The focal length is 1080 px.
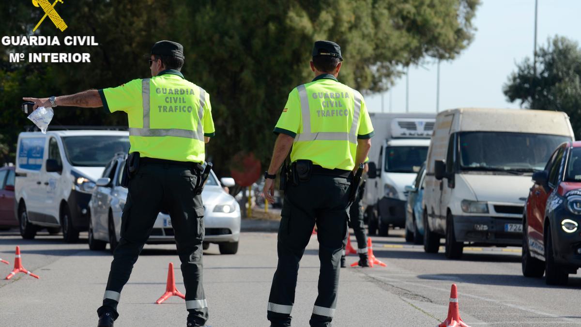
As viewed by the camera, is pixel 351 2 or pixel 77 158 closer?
pixel 77 158

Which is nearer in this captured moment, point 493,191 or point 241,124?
point 493,191

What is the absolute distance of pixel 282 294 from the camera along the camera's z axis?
718 centimetres

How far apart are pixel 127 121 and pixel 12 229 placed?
6.92 metres

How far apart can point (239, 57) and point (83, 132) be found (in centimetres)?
1057

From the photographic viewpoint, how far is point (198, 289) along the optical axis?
24.5 feet

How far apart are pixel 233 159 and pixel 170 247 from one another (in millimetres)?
12604

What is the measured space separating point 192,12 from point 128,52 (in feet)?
12.0

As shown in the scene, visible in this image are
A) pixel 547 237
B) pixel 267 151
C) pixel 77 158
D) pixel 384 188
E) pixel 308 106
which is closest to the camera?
pixel 308 106

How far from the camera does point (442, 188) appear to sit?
708 inches

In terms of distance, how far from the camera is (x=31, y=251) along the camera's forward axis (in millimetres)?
17703

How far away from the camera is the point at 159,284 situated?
39.7 ft

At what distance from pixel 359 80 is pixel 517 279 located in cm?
2299

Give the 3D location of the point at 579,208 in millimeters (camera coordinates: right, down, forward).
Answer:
(3262, 502, 12172)

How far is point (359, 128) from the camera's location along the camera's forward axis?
7684mm

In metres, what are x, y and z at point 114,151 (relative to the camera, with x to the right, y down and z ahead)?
(-3.36, -0.22, 20.67)

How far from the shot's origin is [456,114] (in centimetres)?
1812

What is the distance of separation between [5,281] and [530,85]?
42.5 m

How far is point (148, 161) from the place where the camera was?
7547mm

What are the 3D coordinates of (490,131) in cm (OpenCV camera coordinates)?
(327, -53, 1769)

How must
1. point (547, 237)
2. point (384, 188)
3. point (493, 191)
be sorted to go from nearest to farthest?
point (547, 237) → point (493, 191) → point (384, 188)

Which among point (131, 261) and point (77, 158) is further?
point (77, 158)

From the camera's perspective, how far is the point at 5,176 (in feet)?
84.9
